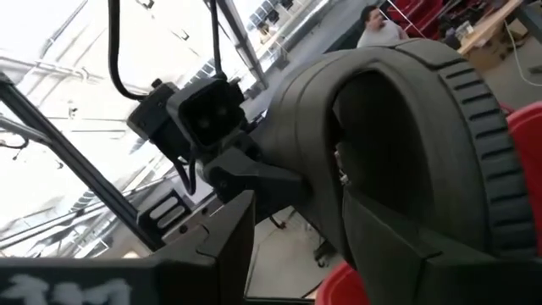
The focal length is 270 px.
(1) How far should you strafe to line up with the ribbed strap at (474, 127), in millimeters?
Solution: right by 63 mm
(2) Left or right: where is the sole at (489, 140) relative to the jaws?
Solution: right
